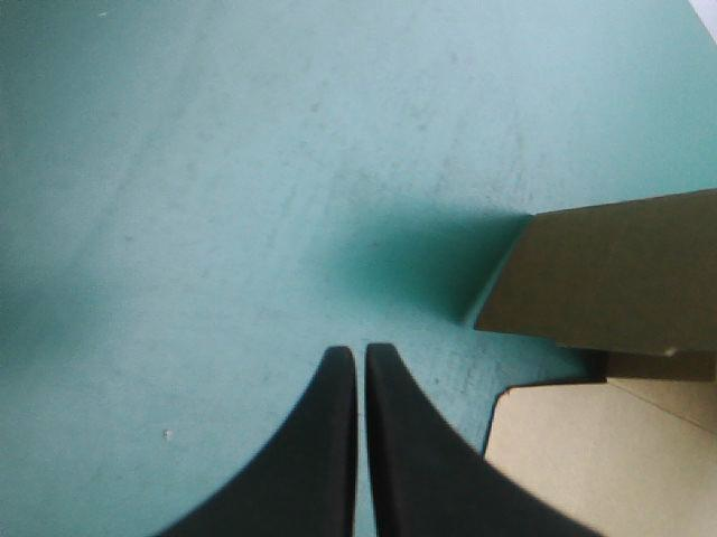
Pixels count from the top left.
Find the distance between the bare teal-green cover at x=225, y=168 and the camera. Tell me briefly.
I'd say 25.9 cm.
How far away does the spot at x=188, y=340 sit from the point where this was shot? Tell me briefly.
Around 24.8 cm.
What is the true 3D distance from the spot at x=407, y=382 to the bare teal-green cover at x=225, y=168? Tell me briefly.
Just about 18.5 cm.
